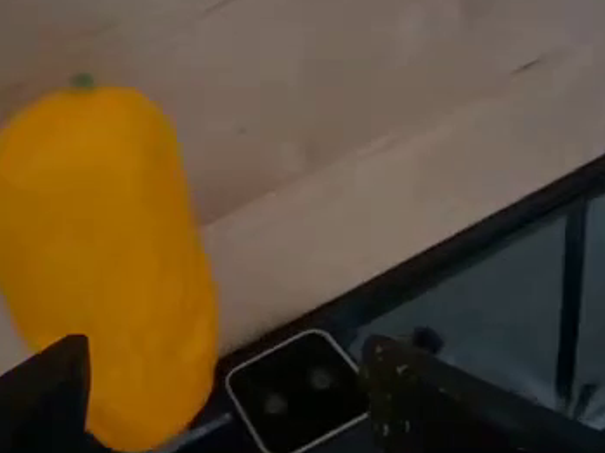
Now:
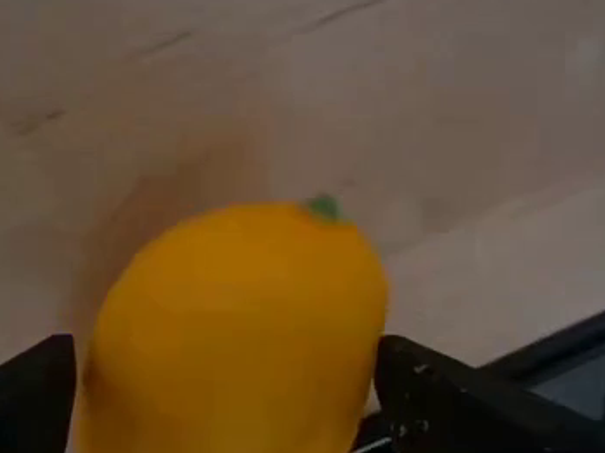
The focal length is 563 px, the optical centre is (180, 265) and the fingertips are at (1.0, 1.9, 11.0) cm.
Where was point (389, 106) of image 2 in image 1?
[267, 69]
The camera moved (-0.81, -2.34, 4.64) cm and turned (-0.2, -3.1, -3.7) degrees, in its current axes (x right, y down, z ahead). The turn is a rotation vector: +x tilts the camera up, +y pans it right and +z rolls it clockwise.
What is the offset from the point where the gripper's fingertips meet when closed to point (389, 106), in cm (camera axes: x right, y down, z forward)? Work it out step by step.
In image 1: (267, 69)
Lens distortion: small
Corrected for the turn = (267, 69) rotated by (0.2, 3.1, 3.7) degrees = (311, 72)
Parallax in x = 311 − 389 = -78 px
Pixels from centre = 311 − 180 = 131 px
Depth = (focal length × move right − pixels from centre × move ahead) / parallax = (563 × (-0.81) − 131 × 4.64) / (-78) = (-456.03 − 607.84) / (-78) = -1063.87 / (-78) = 13.6 cm
Right of the camera = (x − centre x) × depth / focal length = (389 − 180) × 13.6 / 563 = 5.0 cm
Down from the camera = (y − centre y) × depth / focal length = (106 − 265) × 13.6 / 563 = -3.8 cm
From the fingertips = (right, down, depth) − fingertips = (5.0, -3.8, 13.6) − (1.0, 1.9, 11.0) = (4.0, -5.7, 2.6) cm
Between the fingers? no
